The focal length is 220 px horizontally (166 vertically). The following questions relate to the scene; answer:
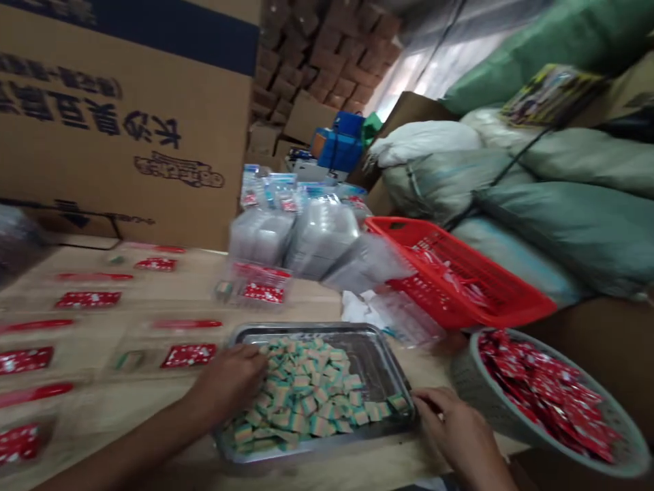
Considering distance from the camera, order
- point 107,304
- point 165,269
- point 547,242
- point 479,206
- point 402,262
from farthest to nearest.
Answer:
1. point 479,206
2. point 547,242
3. point 402,262
4. point 165,269
5. point 107,304

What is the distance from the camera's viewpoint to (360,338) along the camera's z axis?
0.452m

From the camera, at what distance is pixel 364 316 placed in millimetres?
490

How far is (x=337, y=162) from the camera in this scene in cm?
161.3

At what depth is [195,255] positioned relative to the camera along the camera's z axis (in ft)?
1.598

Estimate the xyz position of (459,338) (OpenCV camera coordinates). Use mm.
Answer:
(308, 292, 542)

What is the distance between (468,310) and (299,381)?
1.120 ft

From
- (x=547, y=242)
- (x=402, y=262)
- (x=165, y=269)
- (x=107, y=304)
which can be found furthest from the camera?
(x=547, y=242)

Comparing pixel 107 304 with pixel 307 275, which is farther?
pixel 307 275

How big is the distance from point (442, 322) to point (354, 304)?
0.205m

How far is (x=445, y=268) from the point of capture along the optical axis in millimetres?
702

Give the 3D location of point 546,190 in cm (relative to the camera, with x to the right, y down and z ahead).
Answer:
(62.1, -21.0, 68.7)

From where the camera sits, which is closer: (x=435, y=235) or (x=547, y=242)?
(x=547, y=242)

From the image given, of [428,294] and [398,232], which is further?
[398,232]

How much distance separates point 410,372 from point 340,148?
5.348 feet

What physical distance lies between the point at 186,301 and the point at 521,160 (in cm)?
110.0

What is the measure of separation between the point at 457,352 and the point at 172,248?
0.723 meters

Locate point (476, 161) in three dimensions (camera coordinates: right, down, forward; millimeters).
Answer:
(548, -414, 863)

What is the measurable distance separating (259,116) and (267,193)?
2868 millimetres

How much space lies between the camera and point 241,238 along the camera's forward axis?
0.422 metres

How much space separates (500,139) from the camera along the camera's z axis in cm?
89.9

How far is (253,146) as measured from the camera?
2.605 metres

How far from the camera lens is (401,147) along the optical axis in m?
1.119
